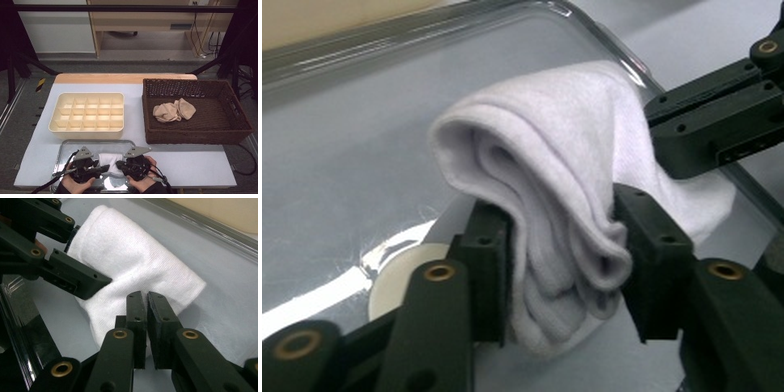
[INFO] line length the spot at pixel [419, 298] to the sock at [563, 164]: 3.9 cm
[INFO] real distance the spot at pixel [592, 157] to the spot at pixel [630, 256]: 2.4 cm
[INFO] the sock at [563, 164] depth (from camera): 7.6 cm
